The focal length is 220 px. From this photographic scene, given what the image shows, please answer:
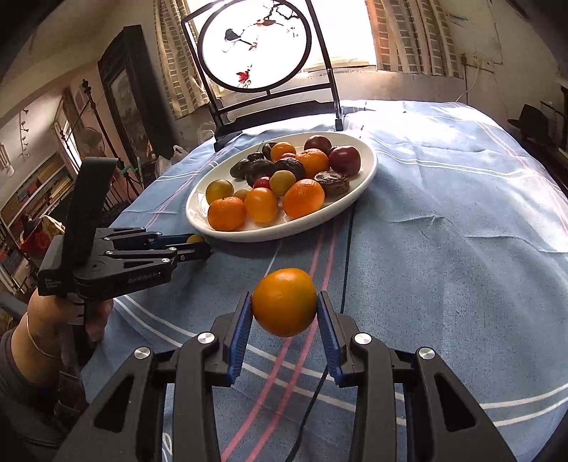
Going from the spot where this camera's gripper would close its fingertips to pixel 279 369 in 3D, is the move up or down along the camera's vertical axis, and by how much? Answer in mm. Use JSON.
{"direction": "down", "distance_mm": 47}

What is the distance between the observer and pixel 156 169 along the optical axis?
1.204 metres

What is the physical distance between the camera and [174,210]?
350mm

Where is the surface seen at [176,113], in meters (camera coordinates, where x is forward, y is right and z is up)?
(1.036, -0.664, 0.775)

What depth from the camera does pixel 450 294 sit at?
4.85 inches

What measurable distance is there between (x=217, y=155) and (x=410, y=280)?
516 millimetres

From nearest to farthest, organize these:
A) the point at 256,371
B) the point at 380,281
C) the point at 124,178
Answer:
the point at 256,371
the point at 380,281
the point at 124,178

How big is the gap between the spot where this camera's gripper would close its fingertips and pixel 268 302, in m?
0.020

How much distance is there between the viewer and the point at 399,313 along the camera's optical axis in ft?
0.423

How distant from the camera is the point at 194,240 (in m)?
0.231

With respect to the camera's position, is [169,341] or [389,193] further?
[389,193]

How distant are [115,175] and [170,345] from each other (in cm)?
265.0

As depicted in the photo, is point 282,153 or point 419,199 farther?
point 282,153

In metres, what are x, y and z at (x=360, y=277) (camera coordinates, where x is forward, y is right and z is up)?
(0.159, 0.057, -0.027)

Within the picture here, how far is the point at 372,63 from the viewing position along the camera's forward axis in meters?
0.772

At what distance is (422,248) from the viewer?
15.8cm

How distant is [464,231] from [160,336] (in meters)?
0.305

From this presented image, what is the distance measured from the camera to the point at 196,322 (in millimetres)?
172

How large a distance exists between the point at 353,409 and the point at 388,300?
0.079 meters

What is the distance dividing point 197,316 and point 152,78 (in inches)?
73.39

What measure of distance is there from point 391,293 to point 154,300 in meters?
0.231

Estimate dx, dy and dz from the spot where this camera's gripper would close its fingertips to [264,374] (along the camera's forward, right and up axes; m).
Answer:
(-0.003, -0.015, -0.051)

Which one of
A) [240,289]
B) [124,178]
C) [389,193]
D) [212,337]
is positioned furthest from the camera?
[124,178]

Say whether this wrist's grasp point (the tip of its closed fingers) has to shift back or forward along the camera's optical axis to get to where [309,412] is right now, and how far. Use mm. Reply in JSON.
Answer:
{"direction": "back", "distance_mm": 32}

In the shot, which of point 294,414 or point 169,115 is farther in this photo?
point 169,115

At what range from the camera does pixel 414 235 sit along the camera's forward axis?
0.169m

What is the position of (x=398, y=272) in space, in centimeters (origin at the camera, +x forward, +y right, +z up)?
(15.1, 8.6, -2.3)
